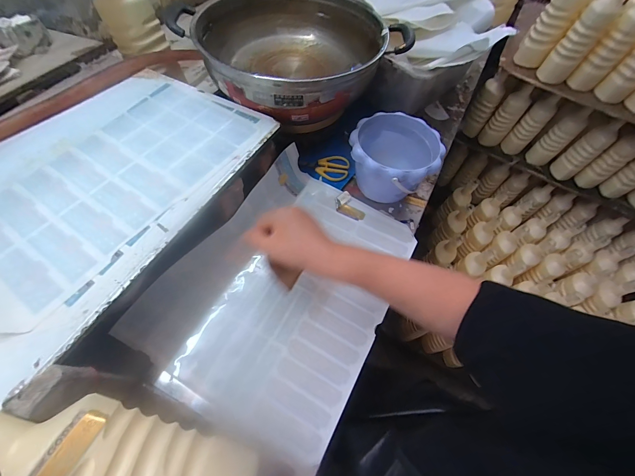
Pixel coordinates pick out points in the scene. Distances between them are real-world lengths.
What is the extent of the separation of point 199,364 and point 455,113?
77.5cm

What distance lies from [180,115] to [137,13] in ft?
0.763

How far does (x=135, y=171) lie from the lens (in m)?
0.406

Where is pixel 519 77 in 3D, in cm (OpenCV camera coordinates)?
(59.8, -47.6, 84.1)

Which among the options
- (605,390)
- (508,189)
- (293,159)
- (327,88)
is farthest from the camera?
(508,189)

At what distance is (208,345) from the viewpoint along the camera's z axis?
417 millimetres

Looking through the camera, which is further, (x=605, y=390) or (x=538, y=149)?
(x=538, y=149)

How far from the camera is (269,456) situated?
344 millimetres

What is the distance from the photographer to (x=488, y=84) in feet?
3.056

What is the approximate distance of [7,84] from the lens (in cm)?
48.6

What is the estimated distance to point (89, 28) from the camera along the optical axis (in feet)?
2.339

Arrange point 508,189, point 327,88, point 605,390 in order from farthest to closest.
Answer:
point 508,189
point 327,88
point 605,390

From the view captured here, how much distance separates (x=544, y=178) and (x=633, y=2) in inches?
21.11

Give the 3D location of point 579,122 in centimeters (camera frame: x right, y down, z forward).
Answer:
(80.0, -35.5, 87.1)

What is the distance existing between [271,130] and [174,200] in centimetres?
18.1

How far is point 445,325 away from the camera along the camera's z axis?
13.16 inches

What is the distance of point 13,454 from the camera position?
0.218m

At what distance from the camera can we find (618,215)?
1014 mm

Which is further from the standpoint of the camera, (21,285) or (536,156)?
(536,156)

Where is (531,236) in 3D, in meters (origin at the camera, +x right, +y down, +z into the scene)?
(0.750, -0.006, 0.996)

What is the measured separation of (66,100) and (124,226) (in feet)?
0.936

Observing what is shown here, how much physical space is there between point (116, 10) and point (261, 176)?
40.6 centimetres

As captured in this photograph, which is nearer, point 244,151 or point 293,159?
point 244,151
